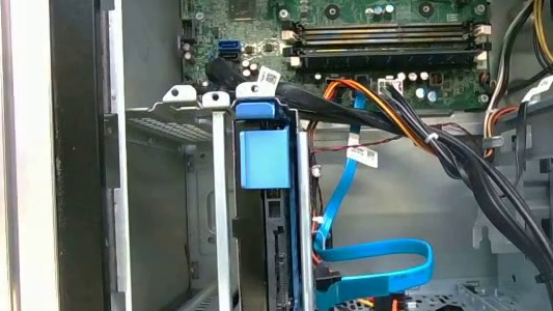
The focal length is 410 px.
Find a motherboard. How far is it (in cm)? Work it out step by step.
Location: (319, 7)
Opposite edges: (183, 21), (487, 21)
Size in pixels = 487 - 183 = 304 px
Physical size ≈ 23.9 cm
Distance from the camera = focal length × physical size / size in pixels = 410 × 23.9 / 304 = 32.2 cm
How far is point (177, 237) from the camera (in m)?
0.305
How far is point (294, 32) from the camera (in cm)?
30.9
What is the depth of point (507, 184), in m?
0.250
